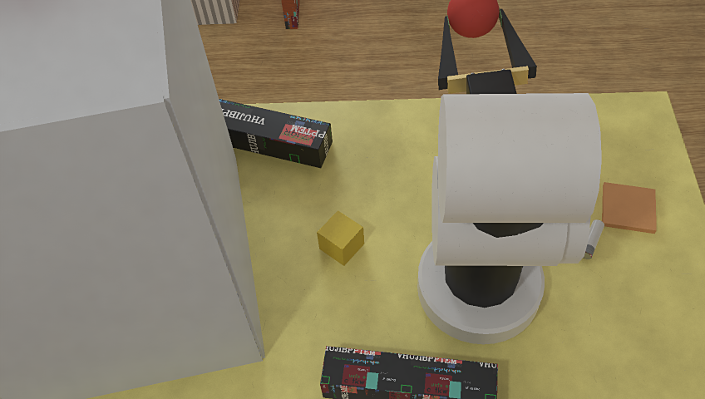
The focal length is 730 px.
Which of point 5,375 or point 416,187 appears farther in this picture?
point 416,187

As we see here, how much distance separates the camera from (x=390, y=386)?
2.400 ft

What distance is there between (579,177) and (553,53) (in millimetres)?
1722

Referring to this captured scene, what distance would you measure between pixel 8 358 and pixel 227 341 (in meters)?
0.203

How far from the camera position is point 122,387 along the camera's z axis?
30.66 inches

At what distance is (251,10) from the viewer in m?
2.333

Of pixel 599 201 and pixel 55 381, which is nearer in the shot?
pixel 55 381

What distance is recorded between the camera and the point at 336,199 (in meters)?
0.917

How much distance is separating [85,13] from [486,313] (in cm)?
49.8

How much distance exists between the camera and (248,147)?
95.8cm

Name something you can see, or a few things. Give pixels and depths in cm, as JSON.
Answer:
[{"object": "box", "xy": [277, 134], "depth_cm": 93.0}, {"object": "battery", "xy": [594, 238], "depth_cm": 85.1}, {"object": "block", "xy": [341, 238], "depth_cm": 83.8}]

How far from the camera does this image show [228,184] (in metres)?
0.760

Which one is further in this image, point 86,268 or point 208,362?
point 208,362

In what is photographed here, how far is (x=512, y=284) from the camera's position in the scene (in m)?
0.763

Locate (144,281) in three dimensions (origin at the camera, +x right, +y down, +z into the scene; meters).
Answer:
(-0.177, 0.070, 0.616)

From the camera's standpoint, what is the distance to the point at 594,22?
2.231 meters

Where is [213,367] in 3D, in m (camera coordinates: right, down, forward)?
(-0.151, 0.182, 0.785)

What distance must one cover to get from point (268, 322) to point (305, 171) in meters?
0.216
